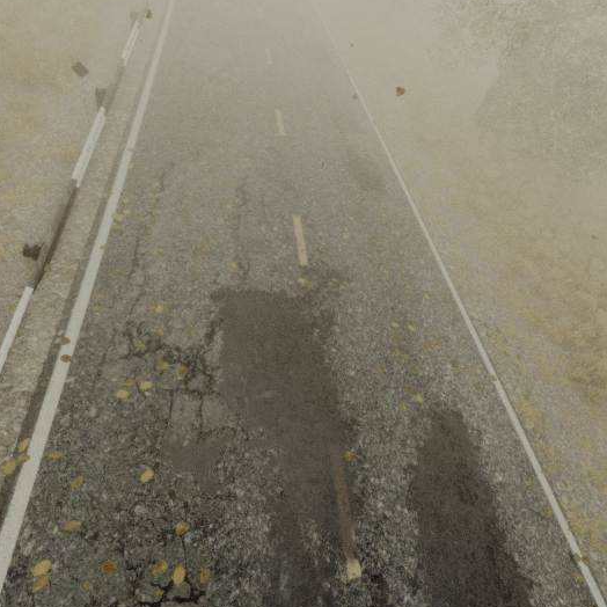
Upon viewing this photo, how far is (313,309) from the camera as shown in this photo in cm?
683

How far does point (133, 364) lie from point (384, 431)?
150 inches

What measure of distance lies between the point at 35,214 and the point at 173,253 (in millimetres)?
2506

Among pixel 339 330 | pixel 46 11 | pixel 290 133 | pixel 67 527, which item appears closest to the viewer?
pixel 67 527

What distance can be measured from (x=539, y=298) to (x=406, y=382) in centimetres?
558

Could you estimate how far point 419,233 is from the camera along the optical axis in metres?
9.44

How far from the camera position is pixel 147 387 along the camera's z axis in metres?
5.34

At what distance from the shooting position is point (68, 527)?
4317 millimetres

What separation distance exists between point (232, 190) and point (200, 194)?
2.29ft

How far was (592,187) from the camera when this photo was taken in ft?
49.6

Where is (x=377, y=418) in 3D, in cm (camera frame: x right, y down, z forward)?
(117, 179, 587)

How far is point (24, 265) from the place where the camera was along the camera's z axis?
625cm

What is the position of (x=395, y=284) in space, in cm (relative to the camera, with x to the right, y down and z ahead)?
(202, -43, 789)

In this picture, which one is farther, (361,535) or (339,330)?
(339,330)

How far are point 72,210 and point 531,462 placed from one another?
9347mm

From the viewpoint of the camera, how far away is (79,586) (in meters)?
4.07

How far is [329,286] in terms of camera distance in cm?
729

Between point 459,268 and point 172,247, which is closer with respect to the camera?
point 172,247

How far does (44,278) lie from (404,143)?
11.7 m

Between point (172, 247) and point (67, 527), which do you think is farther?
point (172, 247)

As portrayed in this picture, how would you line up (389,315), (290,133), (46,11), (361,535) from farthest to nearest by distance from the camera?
1. (46,11)
2. (290,133)
3. (389,315)
4. (361,535)

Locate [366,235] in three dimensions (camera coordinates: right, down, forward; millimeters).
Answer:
(1523, -1633, 8634)

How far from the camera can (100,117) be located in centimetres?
829
